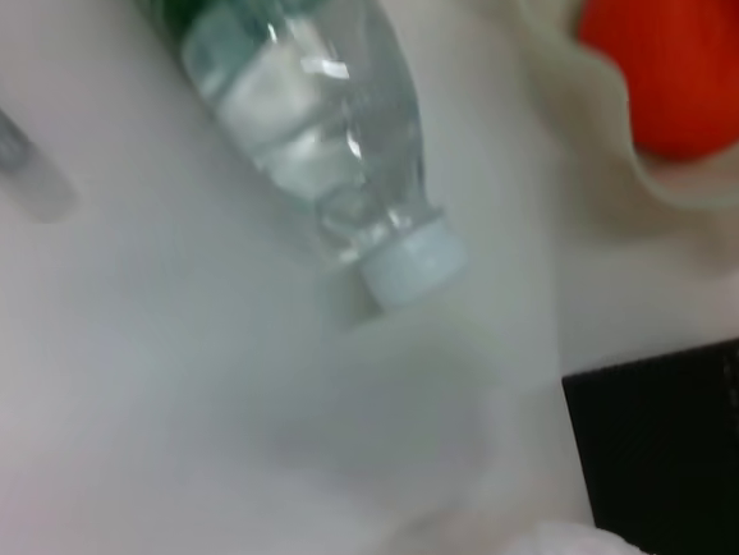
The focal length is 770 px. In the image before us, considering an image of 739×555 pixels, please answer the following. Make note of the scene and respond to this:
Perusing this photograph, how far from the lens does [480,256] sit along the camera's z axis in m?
0.280

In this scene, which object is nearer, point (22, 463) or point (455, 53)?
point (22, 463)

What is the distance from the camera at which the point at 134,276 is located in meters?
0.235

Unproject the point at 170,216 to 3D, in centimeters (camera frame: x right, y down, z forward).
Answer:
(-6.2, -1.9, 24.3)

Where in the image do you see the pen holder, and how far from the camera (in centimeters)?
(675, 453), 23.4 centimeters

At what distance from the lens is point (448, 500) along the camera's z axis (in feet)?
0.843

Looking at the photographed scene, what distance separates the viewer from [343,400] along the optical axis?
25.1cm

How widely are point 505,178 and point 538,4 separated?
73 mm

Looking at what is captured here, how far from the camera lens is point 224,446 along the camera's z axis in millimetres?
235

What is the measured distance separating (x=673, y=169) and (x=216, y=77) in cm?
18.9

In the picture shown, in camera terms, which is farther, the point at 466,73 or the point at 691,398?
the point at 466,73

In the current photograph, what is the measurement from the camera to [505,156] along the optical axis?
0.292 meters

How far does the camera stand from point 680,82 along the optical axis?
0.913 ft

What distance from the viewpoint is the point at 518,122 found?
0.298 m

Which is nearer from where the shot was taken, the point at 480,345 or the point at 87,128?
the point at 87,128

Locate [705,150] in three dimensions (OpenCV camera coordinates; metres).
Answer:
(0.128, -0.049, 0.300)

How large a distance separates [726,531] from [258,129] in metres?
0.173

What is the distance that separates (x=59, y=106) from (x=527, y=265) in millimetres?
167
